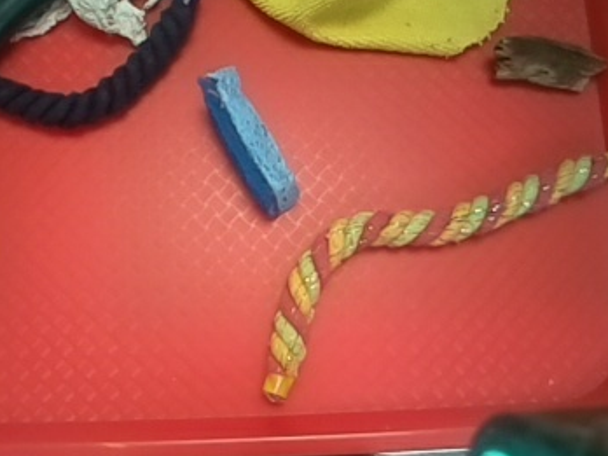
Prompt: Point to the tray, then give the depth in inches.
Response: <81, 360>, 11.0 inches

